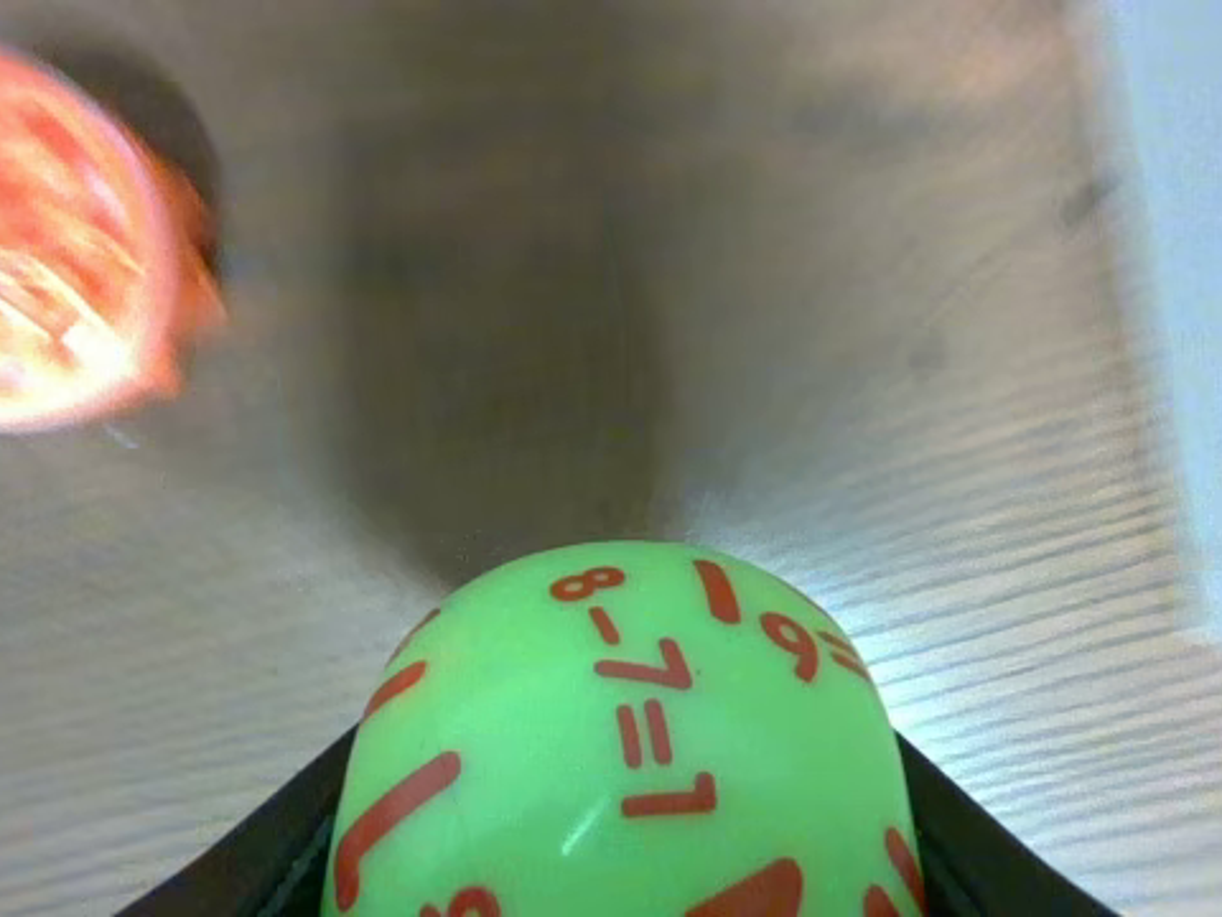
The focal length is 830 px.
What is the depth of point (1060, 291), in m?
0.148
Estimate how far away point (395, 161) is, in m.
0.142
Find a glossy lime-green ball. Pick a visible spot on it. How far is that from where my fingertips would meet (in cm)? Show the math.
Where the fingertips would meet: pixel (604, 752), depth ≈ 9.5 cm
Glossy lime-green ball: pixel (622, 762), depth ≈ 6.0 cm
Ahead = object depth - fingertip depth = 6.0 - 9.5 = -3.5 cm
Right of the fingertips ≈ 0.2 cm
Down from the fingertips ≈ -1.2 cm
Total distance = √(ahead² + right² + down²) = √((-3.5)² + 0.2² + (-1.2)²) = 3.7 cm
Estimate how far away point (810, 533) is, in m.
0.151
